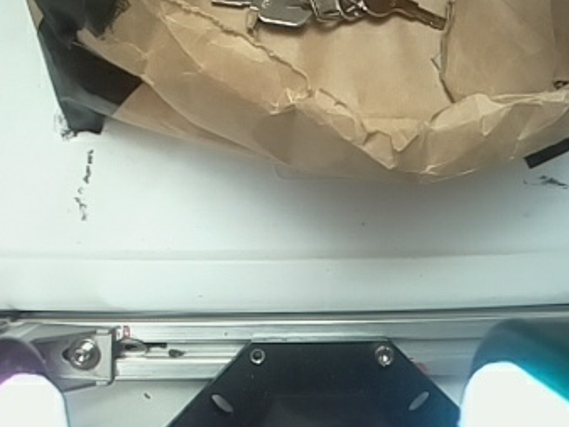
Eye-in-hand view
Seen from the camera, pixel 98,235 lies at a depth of 279 mm.
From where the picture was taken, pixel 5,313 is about 283 mm away.
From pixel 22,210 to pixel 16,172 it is 20 mm.
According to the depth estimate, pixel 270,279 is 282 mm from the camera.
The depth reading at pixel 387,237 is 285 mm.
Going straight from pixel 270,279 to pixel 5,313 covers 140 mm.
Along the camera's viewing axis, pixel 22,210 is 277 mm out.
